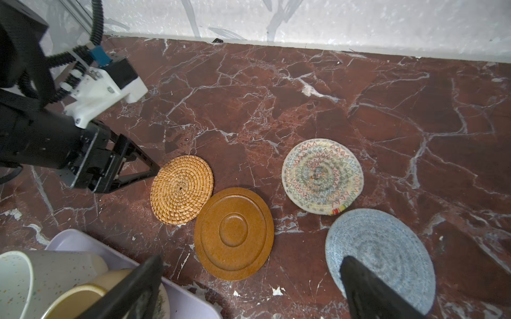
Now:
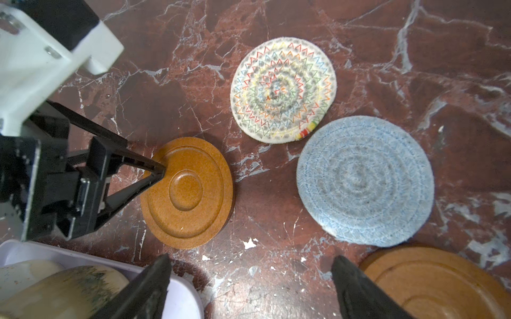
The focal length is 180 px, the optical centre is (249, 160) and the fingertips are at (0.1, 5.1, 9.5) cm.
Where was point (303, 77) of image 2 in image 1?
[339, 170]
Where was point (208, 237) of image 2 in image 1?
[245, 274]
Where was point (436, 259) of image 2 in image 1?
out of view
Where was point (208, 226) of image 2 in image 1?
[247, 265]
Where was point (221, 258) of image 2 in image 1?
[250, 298]
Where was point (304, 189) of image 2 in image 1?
[331, 256]
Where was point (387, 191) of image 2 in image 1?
[397, 276]
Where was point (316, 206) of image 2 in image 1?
[339, 273]
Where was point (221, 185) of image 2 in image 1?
[263, 233]
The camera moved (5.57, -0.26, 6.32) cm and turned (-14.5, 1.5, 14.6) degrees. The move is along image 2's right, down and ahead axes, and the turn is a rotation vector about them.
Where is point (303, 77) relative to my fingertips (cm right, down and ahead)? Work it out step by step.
Match in image 1: (339, 170)
Lens distortion: small
Without the rotation = (339, 170) rotated by (14.5, -1.5, -14.6) degrees = (330, 101)
Parallax in x = 330 - 303 = 27 px
Pixels from centre = 330 - 249 = 81 px
Depth = (focal length * move right - pixels from centre * move ahead) / parallax = (180 * 5.57 - 81 * 6.32) / 27 = (1002.6 - 511.92) / 27 = 490.68 / 27 = 18.2 cm
Right of the camera ≈ 5.5 cm
Down from the camera ≈ -7.9 cm
From the fingertips = (right, down, depth) - fingertips = (5.5, -7.9, 18.2) - (0.1, 5.1, 9.5) = (5.4, -13.0, 8.7) cm
If I closed now, would that point be between the fingertips? no
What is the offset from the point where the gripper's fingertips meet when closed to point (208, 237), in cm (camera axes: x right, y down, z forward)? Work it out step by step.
Match in image 1: (245, 274)
Lens distortion: small
Without the rotation = (245, 274) rotated by (14.5, -1.5, -14.6) degrees = (261, 217)
Parallax in x = 261 - 208 = 53 px
Pixels from centre = 261 - 249 = 12 px
Depth = (focal length * move right - pixels from centre * move ahead) / parallax = (180 * 5.57 - 12 * 6.32) / 53 = (1002.6 - 75.84) / 53 = 926.76 / 53 = 17.5 cm
Right of the camera ≈ -3.9 cm
Down from the camera ≈ 6.9 cm
From the fingertips = (right, down, depth) - fingertips = (-3.9, 6.9, 17.5) - (0.1, 5.1, 9.5) = (-4.0, 1.8, 8.0) cm
If I closed now, would that point be between the fingertips? no
